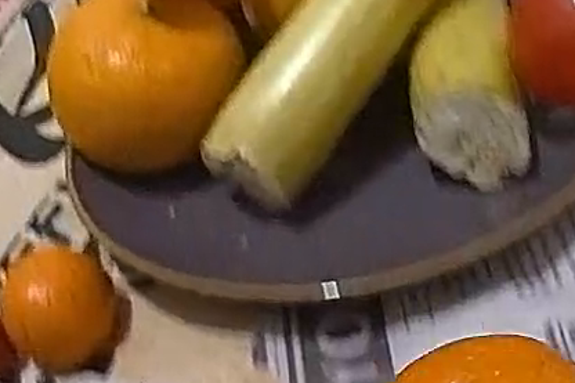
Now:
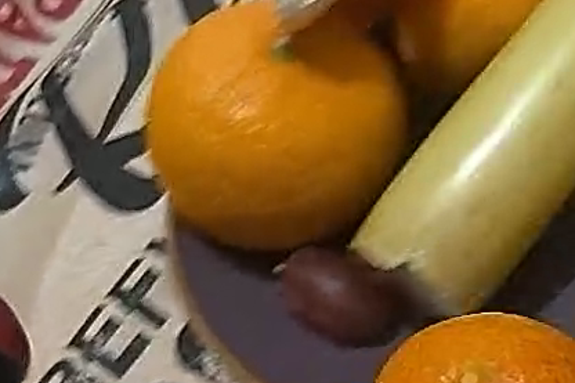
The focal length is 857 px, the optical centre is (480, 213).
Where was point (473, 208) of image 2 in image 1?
[284, 109]
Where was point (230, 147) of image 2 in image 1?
[104, 83]
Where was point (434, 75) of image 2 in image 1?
[267, 28]
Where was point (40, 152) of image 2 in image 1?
out of view
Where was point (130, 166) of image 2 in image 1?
[40, 130]
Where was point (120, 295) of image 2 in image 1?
[35, 225]
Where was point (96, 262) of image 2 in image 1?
[14, 204]
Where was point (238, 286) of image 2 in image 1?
[123, 200]
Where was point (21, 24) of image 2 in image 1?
out of view
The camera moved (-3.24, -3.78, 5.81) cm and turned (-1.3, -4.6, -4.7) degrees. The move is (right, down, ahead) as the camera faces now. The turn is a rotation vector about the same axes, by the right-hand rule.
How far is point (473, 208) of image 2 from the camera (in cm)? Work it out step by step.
Match in image 1: (284, 109)
Lens distortion: small
With the camera's turn undone = (284, 109) rotated by (1.3, 4.6, 4.7) degrees = (364, 78)
Parallax in y = 78 − 208 = -130 px
Pixels from centre = 78 − 213 = -135 px
Depth = (focal length × move down − pixels from centre × move ahead) ÷ parallax = (857 × (-3.78) − (-135) × 5.81) ÷ (-130) = (-3239.46 − (-784.35)) ÷ (-130) = -2455.11 ÷ (-130) = 18.9 cm
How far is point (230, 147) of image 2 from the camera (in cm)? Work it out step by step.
Match in image 1: (104, 83)
Lens distortion: too large to triangulate
Depth ≈ 19.5 cm
